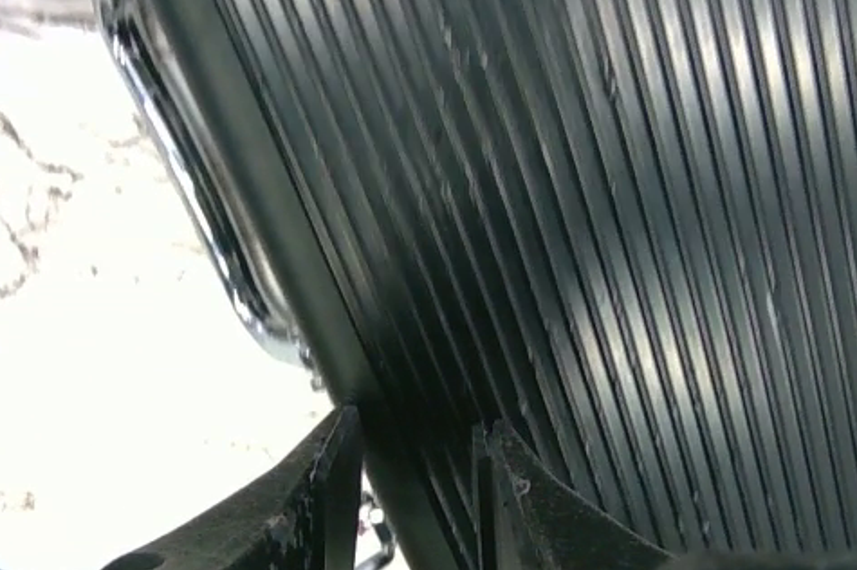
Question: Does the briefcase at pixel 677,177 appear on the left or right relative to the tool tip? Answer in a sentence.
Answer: Measured against the claw, the briefcase at pixel 677,177 lies right.

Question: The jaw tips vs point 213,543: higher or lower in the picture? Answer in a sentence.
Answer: In the picture, the jaw tips appear higher than point 213,543.

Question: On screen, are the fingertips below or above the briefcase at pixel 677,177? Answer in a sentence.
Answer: In the image, the fingertips are below the briefcase at pixel 677,177.

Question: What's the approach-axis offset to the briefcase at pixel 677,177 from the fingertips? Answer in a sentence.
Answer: Looking down the gripper's axis, the fingertips are behind the briefcase at pixel 677,177 by 2.7 cm.

